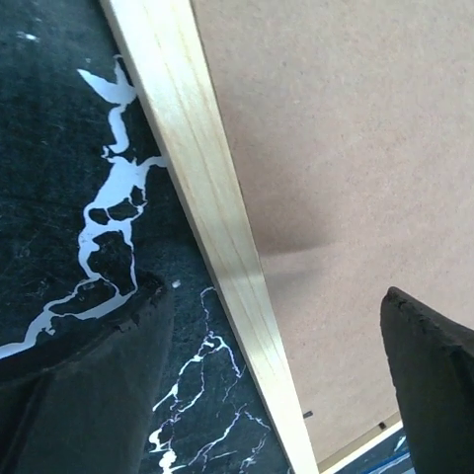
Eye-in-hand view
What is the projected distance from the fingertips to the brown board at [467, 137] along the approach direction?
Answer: 6.3 cm
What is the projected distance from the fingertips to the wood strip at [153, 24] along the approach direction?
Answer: 1.3 cm
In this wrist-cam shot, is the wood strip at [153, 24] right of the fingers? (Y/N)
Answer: N
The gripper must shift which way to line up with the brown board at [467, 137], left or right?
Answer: Right
